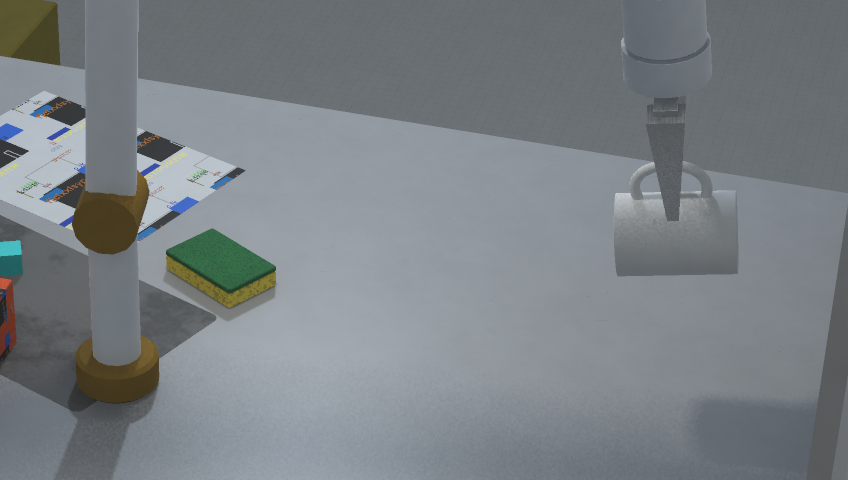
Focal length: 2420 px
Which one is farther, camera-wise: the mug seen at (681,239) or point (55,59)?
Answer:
Point (55,59)
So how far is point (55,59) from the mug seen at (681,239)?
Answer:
About 2.5 m
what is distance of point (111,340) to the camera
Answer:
About 2.3 m
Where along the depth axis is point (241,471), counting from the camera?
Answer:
About 2.2 m
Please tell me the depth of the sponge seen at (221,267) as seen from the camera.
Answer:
About 2.5 m
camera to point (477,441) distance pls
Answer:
About 2.3 m
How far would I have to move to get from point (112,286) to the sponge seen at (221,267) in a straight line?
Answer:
About 0.2 m
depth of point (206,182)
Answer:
About 2.7 m
